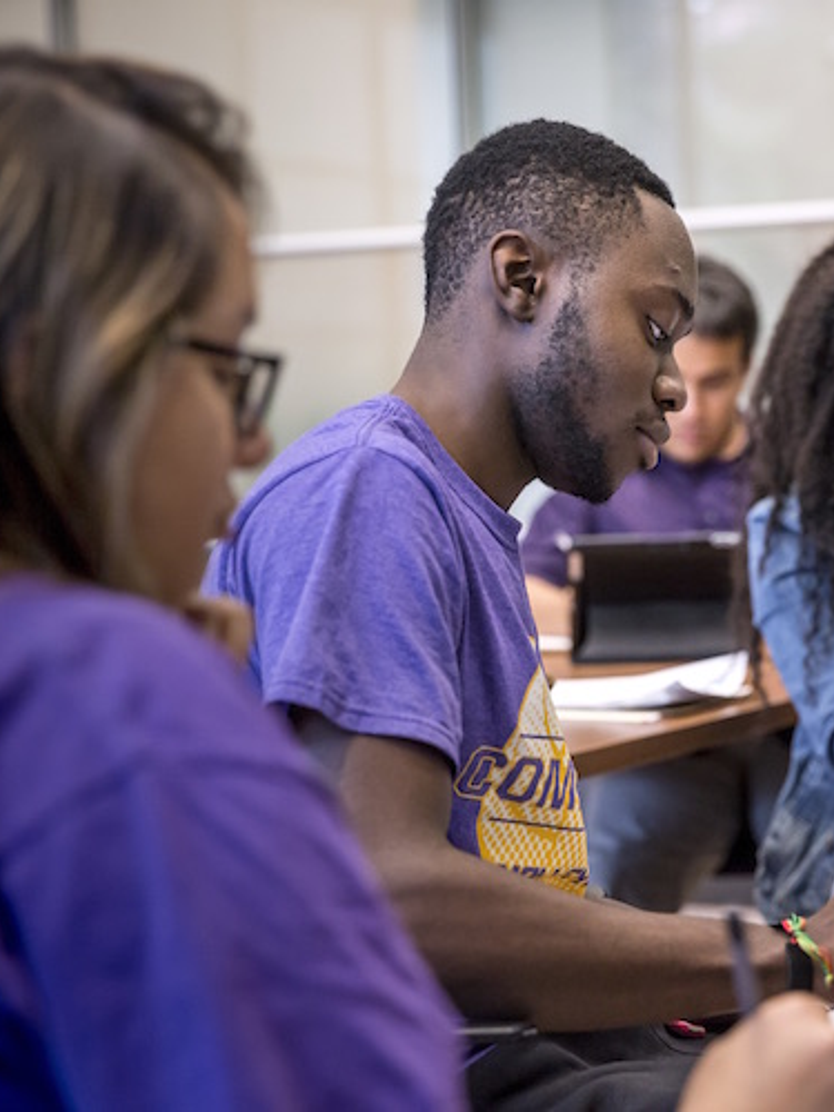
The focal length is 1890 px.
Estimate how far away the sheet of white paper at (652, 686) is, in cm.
263.1
